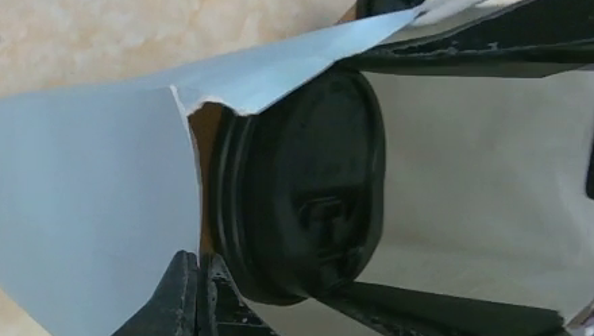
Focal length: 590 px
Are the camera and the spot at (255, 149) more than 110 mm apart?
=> Yep
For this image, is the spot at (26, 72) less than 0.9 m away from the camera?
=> Yep
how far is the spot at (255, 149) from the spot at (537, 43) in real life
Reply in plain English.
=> Straight-line distance, the spot at (537, 43) to the spot at (255, 149): 7.8 cm.
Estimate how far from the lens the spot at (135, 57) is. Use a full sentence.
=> From the lens, the spot at (135, 57) is about 45.7 cm away.
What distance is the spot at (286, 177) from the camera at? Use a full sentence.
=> The range from the camera to the spot at (286, 177) is 18.6 cm.
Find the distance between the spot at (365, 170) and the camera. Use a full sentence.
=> The estimated depth of the spot at (365, 170) from the camera is 22.1 cm.
